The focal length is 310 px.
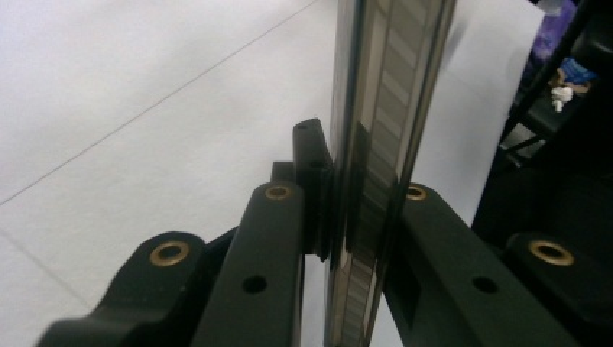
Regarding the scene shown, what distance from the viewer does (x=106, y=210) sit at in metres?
0.148

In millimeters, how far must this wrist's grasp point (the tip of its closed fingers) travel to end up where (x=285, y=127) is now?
100

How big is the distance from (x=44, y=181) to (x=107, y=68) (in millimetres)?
76

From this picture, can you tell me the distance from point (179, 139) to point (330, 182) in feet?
0.396

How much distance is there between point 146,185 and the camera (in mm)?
159

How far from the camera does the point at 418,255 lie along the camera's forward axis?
0.064 metres

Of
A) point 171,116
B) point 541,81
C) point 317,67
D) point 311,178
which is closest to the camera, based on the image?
point 311,178

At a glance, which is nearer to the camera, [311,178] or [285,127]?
[311,178]

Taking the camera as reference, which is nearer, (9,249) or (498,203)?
(9,249)

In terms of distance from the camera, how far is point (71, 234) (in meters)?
0.139

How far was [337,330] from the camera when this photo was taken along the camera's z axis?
0.088m

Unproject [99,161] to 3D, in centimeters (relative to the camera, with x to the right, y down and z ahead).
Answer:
(-10.5, -0.6, 15.7)

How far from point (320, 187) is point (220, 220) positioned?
0.301 ft

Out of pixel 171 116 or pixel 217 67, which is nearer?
pixel 171 116

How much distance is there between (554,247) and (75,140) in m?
0.196

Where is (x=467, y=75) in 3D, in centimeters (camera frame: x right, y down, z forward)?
(15.3, -9.3, 29.6)

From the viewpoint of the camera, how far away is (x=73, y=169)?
0.152 m

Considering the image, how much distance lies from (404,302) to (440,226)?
1.9cm

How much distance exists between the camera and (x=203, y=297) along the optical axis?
61mm

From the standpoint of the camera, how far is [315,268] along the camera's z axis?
16.6 cm

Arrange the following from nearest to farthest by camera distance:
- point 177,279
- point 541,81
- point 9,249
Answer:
1. point 177,279
2. point 9,249
3. point 541,81

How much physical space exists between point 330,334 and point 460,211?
6.31 inches

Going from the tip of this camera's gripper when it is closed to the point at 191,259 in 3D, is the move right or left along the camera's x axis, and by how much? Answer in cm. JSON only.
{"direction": "left", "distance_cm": 2.7}

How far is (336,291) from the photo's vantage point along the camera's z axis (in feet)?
0.272

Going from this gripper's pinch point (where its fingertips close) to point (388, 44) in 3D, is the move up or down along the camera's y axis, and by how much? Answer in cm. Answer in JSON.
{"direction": "up", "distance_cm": 1.6}

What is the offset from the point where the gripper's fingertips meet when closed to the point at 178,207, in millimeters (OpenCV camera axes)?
(-70, 22, 51)

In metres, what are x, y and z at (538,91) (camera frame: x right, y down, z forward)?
(0.231, -0.082, 0.310)
